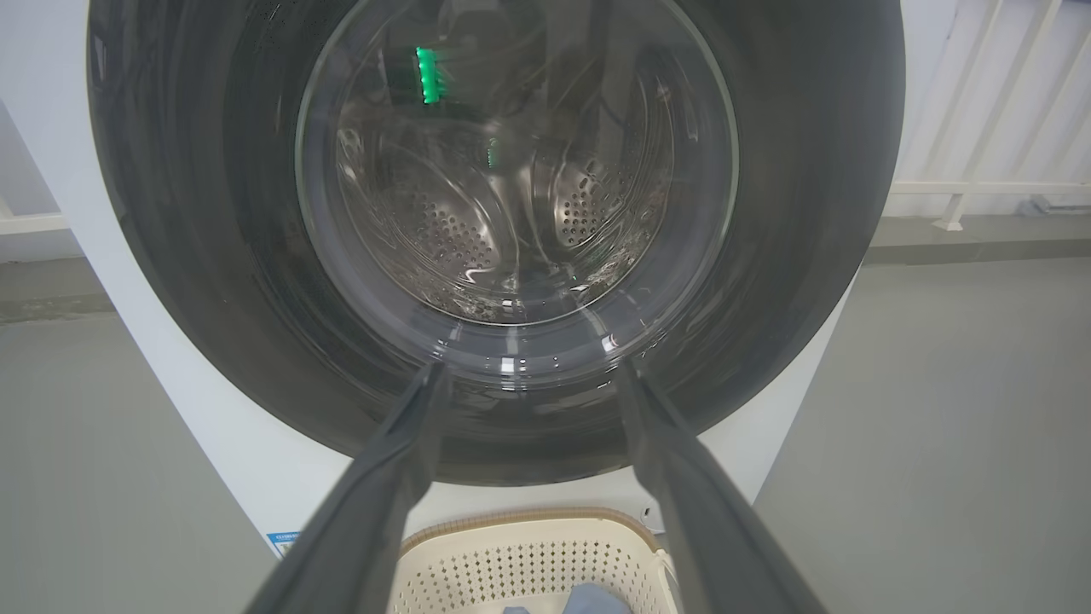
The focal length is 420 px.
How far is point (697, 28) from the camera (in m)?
0.23
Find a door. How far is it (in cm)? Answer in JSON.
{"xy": [810, 280], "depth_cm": 29.9}
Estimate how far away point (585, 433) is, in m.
0.36
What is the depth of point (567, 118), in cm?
29.3
